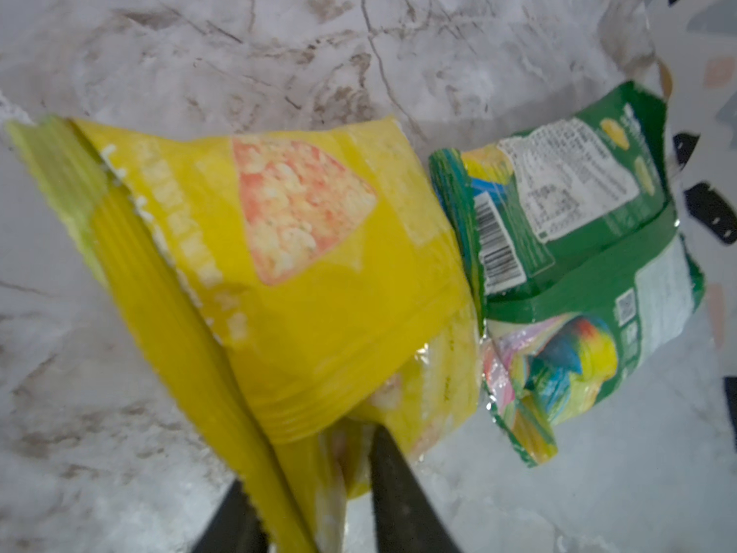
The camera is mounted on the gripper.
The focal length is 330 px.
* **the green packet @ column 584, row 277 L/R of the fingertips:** right
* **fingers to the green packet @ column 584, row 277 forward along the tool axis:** 0.055 metres
